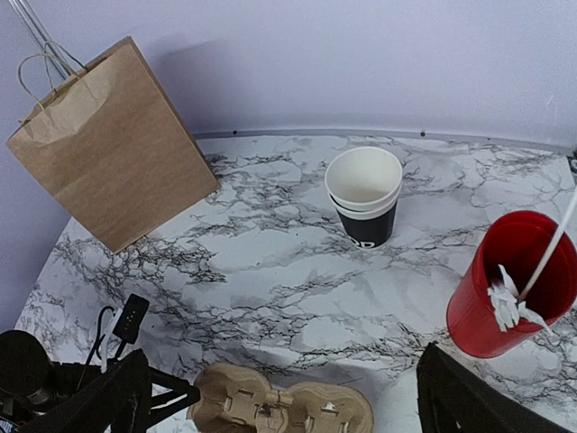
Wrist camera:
Q1. What's the 3D distance the spot at pixel column 303, row 194 to the spot at pixel column 121, row 111 in meters? Answer in a sentence.
A1. A straight line from the spot at pixel column 303, row 194 to the spot at pixel column 121, row 111 would be 0.321 metres long.

Q2. how far the spot at pixel column 370, row 61 from the spot at pixel column 543, row 192
I need it in meters. Answer in a sentence.
A2. A straight line from the spot at pixel column 370, row 61 to the spot at pixel column 543, row 192 would be 0.359 metres long.

Q3. How much distance separates the camera from the spot at pixel column 185, row 82 in meters? Answer in a sentence.
A3. The z-distance from the camera to the spot at pixel column 185, row 82 is 0.624 metres.

Q4. Depth to the spot at pixel column 543, row 192, please. I need it in meters. Answer in a sentence.
A4. The camera sees the spot at pixel column 543, row 192 at a depth of 0.374 metres.

Q5. Give me the range from the camera to the spot at pixel column 303, row 194. I need it in meters. Answer in a sentence.
A5. The spot at pixel column 303, row 194 is at a depth of 0.514 metres.

Q6. Is the spot at pixel column 206, row 400 more remote from the camera than the spot at pixel column 359, row 44?
A6. No

Q7. How far from the camera would you say the spot at pixel column 121, row 111 is in meters? Answer in a sentence.
A7. From the lens, the spot at pixel column 121, row 111 is about 0.411 metres away.

